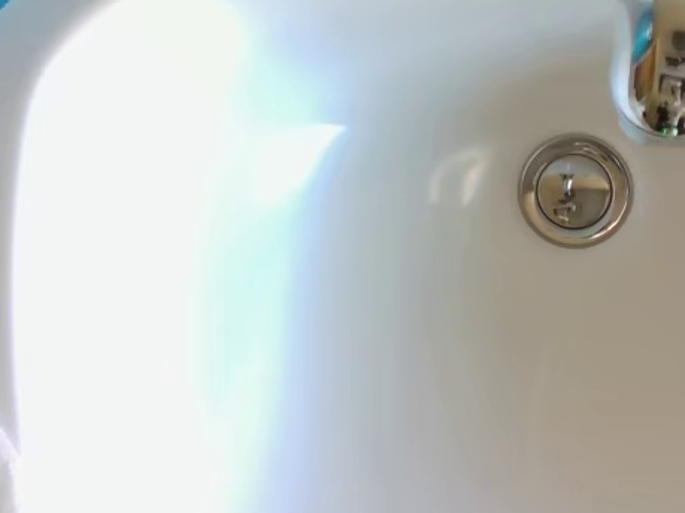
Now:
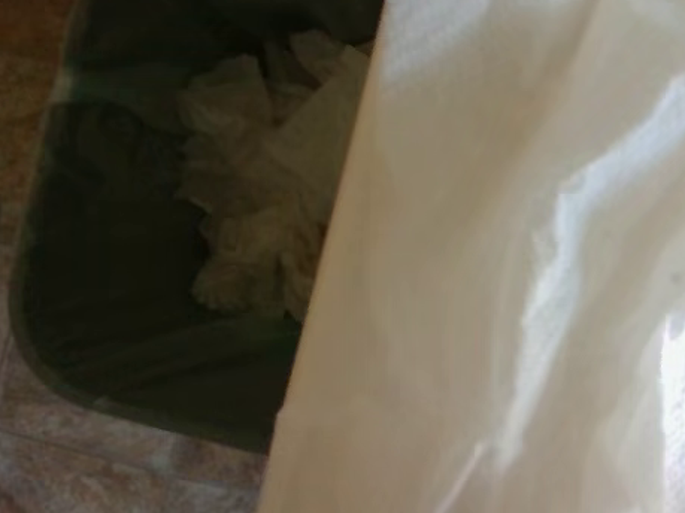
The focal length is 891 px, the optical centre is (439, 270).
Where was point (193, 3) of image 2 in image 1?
out of view
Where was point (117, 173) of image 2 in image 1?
out of view
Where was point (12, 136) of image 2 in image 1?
out of view
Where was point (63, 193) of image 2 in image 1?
out of view
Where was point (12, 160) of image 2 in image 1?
out of view
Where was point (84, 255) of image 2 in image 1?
out of view
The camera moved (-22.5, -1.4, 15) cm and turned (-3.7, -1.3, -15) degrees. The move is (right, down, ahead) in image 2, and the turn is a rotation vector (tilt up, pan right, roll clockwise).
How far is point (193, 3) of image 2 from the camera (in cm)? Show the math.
Match in image 1: out of view, so can't triangulate
Depth by eye ~ 69.0 cm
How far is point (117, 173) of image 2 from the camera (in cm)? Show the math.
Match in image 1: out of view, so can't triangulate
Depth by eye ~ 67.3 cm
